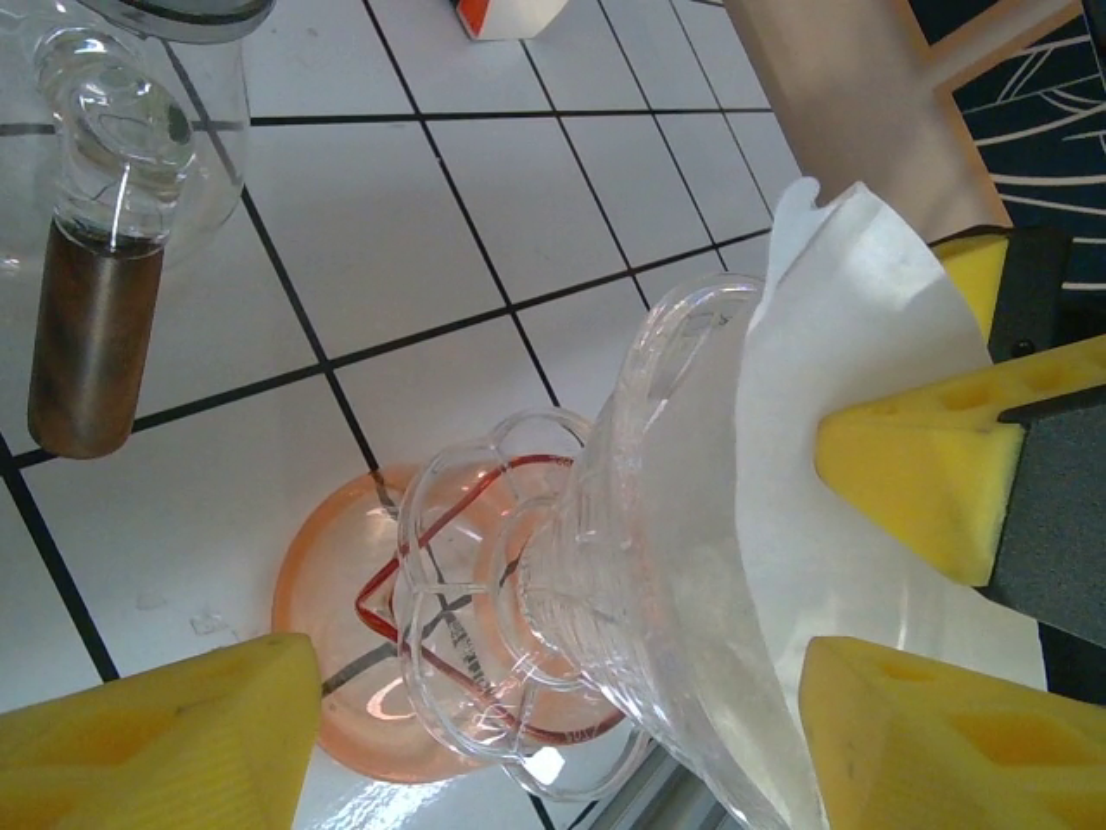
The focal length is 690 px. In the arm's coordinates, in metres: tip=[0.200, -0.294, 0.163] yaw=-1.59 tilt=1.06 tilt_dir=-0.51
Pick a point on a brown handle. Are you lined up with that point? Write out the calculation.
Brown handle: at (97, 301)
Spot straight below the gripper: (222, 694)
Error right in the picture ≈ -0.061 m
Error up in the picture ≈ 0.072 m
Picture right, in the arm's axes = (cos(yaw), sin(yaw)) = (cos(-1.59), sin(-1.59)) = (-0.019, -1.000)
Picture up, in the arm's axes = (-sin(yaw), cos(yaw)) = (1.000, -0.019)
Move = error right × picture right + error up × picture up = -0.061 × (-0.019, -1.000) + 0.072 × (1.000, -0.019) = (0.073, 0.060) m
New position = tip + move = (0.200, -0.294) + (0.073, 0.060) = (0.273, -0.234) m
Distance to move = √(0.073² + 0.060²) = 0.094 m
Lined up (within 0.02 m)? 0.094 ≥ 0.02, so no
